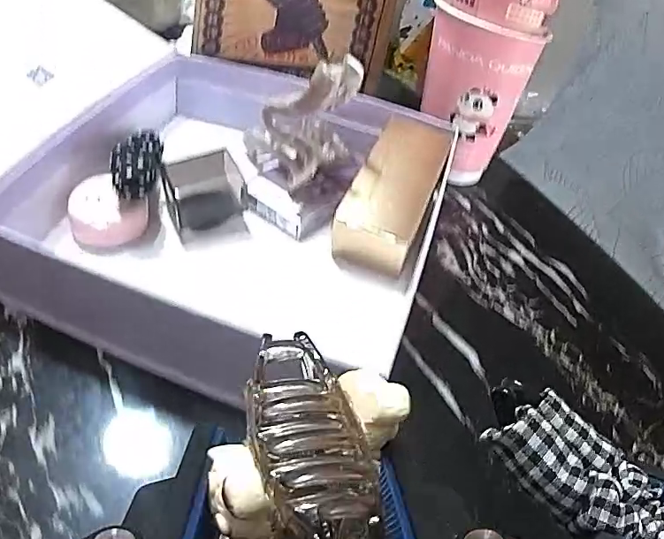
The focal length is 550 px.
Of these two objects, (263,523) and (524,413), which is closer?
(263,523)

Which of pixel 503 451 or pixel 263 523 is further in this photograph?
pixel 503 451

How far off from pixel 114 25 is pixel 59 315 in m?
0.237

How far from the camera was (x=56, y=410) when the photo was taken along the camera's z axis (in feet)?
0.751

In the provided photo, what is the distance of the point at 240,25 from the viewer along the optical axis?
0.383 m

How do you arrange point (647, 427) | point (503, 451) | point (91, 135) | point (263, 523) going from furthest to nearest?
point (91, 135) → point (647, 427) → point (503, 451) → point (263, 523)

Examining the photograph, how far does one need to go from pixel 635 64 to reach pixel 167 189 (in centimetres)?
80.8

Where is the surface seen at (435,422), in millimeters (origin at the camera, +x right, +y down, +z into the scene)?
(52, 76, 261)

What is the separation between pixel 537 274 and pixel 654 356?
0.102m

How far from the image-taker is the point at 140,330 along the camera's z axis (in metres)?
0.237

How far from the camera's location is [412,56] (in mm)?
2088

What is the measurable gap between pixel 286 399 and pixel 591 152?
2.862 feet

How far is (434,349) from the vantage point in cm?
29.4

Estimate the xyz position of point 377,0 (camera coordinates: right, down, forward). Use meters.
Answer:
(0.038, -0.206, 0.379)

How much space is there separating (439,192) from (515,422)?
0.602 ft

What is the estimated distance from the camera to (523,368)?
295 mm

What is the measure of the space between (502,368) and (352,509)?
225 mm

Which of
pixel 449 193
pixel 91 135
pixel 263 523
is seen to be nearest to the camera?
pixel 263 523

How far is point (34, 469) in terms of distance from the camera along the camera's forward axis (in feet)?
0.674

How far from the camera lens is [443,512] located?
88mm

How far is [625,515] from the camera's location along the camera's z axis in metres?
0.122

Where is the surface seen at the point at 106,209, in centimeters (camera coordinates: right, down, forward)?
(-13.0, -3.6, 29.4)

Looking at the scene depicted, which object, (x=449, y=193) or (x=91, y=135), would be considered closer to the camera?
(x=91, y=135)
